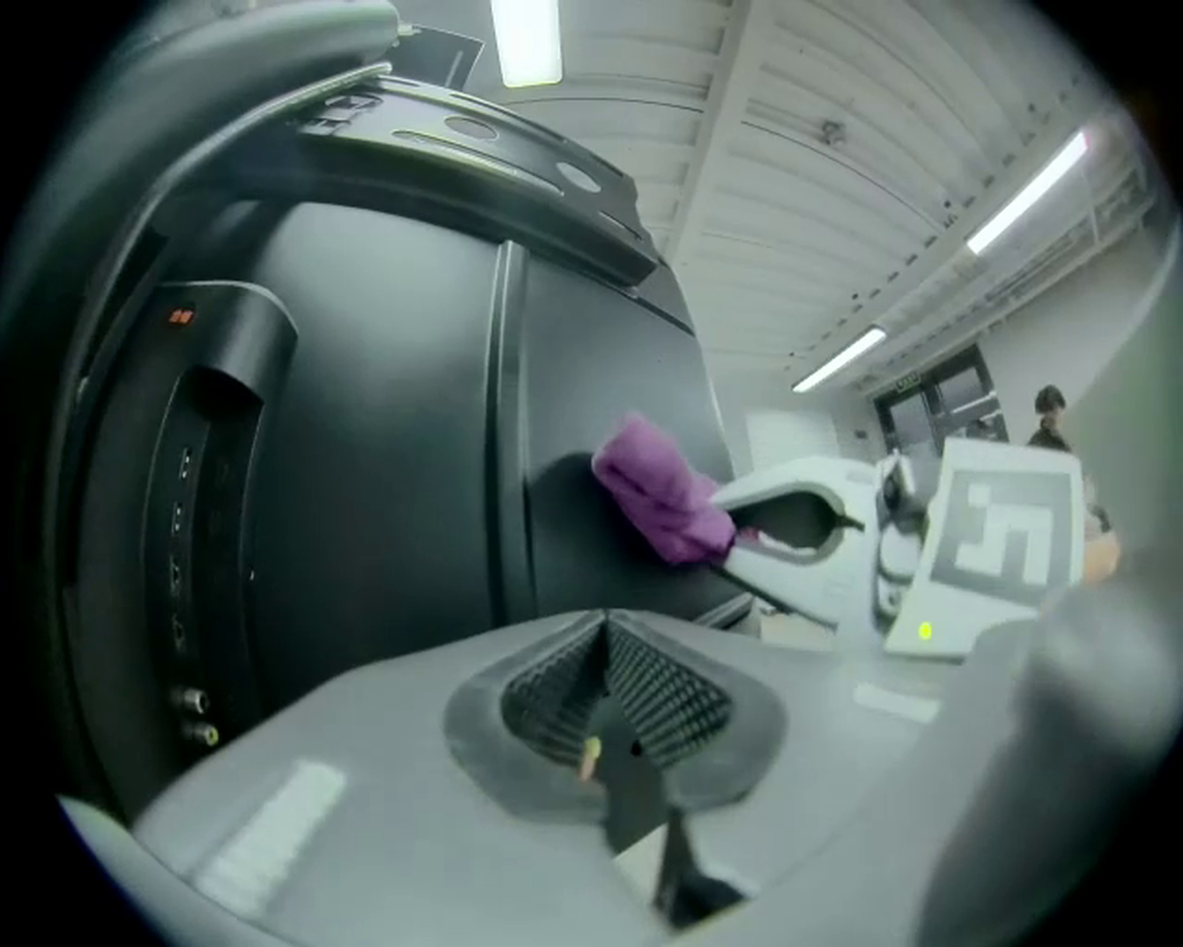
- How broad is the cloth located at (658, 489), in inches? Number only.
= 2
- Give the depth of the cloth located at (658, 489) relative to the camera. Give it in inches. Number only.
= 6
